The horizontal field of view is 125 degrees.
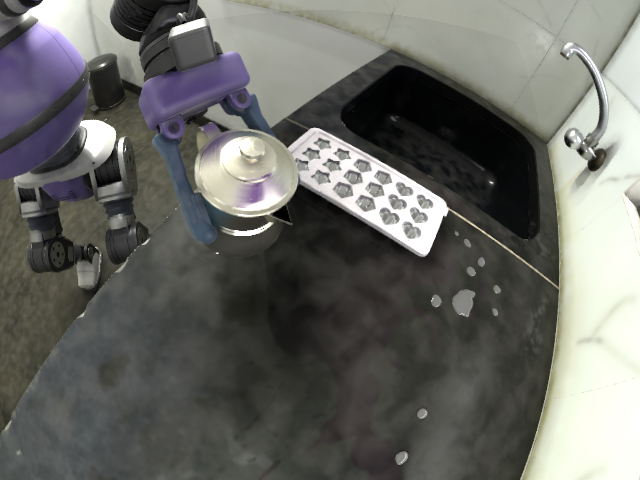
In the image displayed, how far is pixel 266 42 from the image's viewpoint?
3.250 ft

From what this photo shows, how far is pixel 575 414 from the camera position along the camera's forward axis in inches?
8.94

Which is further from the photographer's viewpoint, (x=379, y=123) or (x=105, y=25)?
(x=105, y=25)

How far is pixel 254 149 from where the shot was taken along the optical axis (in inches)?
7.37

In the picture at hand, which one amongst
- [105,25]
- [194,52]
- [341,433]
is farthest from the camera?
[105,25]

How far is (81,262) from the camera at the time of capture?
3.145ft

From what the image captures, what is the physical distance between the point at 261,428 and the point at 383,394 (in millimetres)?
134

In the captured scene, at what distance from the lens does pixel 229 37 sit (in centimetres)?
104.2

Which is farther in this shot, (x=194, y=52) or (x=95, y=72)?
(x=95, y=72)

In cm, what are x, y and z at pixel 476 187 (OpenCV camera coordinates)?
(49.1, -16.5, 81.8)

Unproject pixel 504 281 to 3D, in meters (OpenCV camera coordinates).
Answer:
(0.289, 0.065, 0.392)

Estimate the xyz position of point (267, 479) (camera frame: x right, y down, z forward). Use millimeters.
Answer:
(-52, 236, 218)

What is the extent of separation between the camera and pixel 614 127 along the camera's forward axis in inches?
14.58

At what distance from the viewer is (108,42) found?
141.8 cm

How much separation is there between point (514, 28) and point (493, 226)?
2.026 feet

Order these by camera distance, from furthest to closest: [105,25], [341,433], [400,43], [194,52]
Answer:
1. [105,25]
2. [400,43]
3. [341,433]
4. [194,52]

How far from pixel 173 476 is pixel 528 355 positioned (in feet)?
1.571

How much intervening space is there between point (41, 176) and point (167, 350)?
74.6cm

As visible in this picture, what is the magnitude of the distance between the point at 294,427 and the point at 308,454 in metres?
0.033

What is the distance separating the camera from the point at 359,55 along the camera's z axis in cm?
86.8

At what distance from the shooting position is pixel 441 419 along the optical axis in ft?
0.903

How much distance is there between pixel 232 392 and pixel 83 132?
2.771 ft

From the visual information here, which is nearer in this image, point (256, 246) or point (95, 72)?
point (256, 246)
